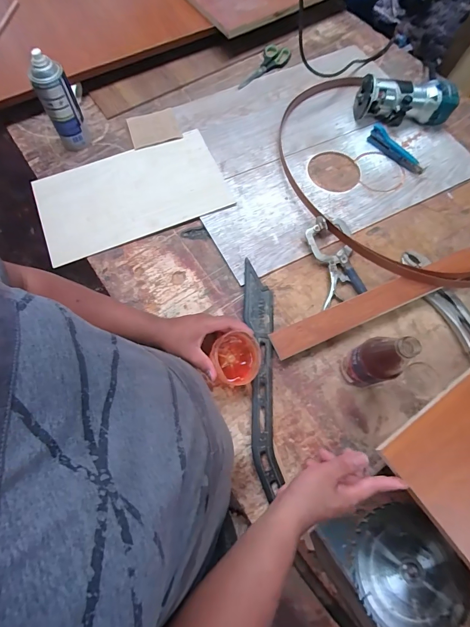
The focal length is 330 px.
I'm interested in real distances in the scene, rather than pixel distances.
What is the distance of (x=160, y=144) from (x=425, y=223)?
576 mm

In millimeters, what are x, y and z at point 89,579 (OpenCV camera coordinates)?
(-77, 139, 178)

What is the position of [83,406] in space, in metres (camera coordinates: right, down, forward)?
(-0.113, 0.068, 0.242)

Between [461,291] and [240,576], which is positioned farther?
[461,291]

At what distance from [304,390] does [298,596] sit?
3.283 feet

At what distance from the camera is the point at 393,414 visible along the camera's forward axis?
1.847 ft

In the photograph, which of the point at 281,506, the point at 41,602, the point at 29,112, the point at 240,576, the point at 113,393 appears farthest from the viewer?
the point at 29,112

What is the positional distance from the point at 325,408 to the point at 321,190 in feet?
1.426

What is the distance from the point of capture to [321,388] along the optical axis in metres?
0.568

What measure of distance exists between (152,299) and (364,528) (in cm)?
67.6

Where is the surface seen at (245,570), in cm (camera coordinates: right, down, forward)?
(0.9, 28.2, 38.3)

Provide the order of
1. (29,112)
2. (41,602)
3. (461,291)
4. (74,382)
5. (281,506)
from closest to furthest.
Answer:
1. (41,602)
2. (74,382)
3. (281,506)
4. (461,291)
5. (29,112)

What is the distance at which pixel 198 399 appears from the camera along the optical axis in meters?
0.373

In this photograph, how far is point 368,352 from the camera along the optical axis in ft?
1.594

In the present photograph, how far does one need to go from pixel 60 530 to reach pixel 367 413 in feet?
1.598

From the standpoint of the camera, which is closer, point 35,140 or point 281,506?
point 281,506

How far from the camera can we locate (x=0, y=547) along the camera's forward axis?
0.536 ft

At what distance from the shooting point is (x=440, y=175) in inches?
28.47

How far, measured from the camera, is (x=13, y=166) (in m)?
1.667

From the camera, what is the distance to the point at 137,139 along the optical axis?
0.698 m

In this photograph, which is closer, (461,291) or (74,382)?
(74,382)

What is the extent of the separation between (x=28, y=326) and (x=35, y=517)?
0.386 ft

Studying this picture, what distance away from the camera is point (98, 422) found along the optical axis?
0.250 meters
